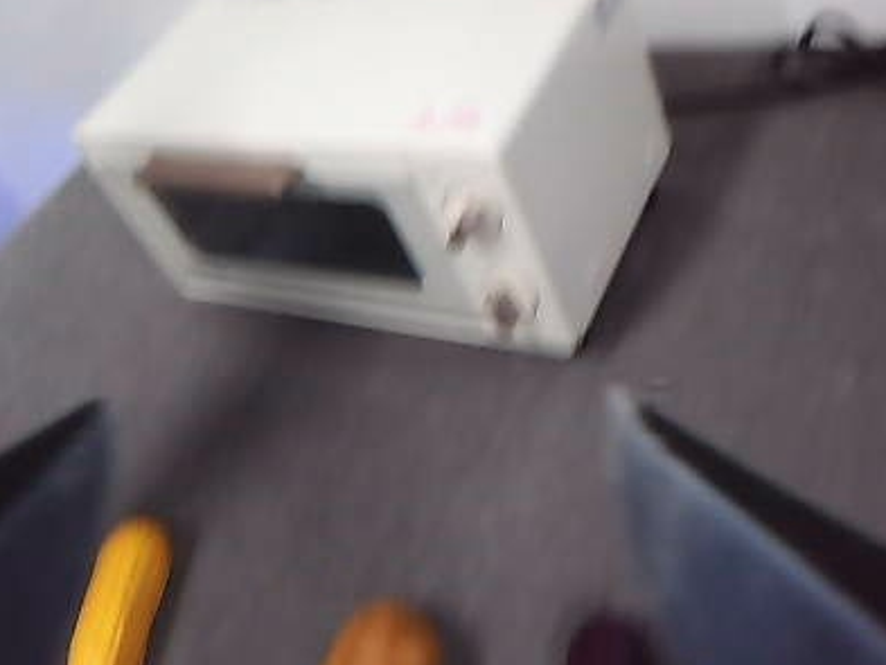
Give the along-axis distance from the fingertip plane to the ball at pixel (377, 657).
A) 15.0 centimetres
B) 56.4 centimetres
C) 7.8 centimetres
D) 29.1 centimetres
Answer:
D
